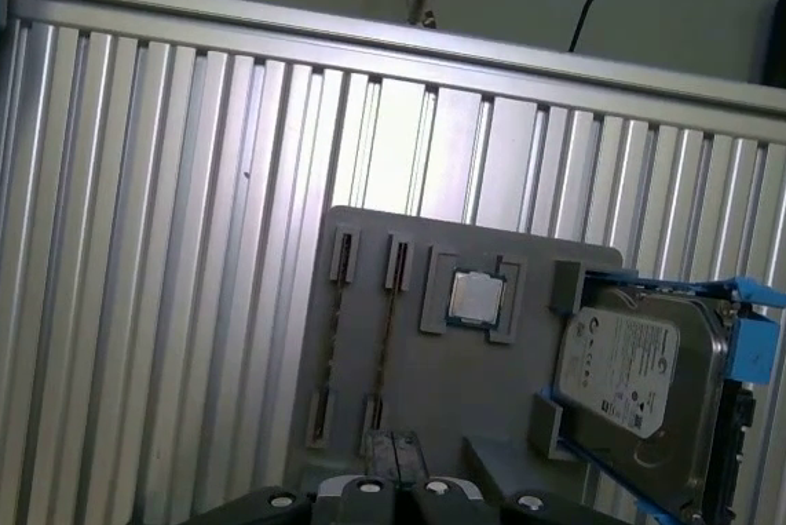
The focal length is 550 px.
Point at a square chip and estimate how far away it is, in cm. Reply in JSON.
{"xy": [474, 296], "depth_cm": 36.0}
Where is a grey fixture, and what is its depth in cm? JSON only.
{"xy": [489, 397], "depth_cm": 37.5}
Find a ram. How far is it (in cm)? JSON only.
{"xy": [386, 341], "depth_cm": 36.7}
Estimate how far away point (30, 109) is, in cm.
36.5
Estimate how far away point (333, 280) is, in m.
0.354
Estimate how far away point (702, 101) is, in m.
0.378
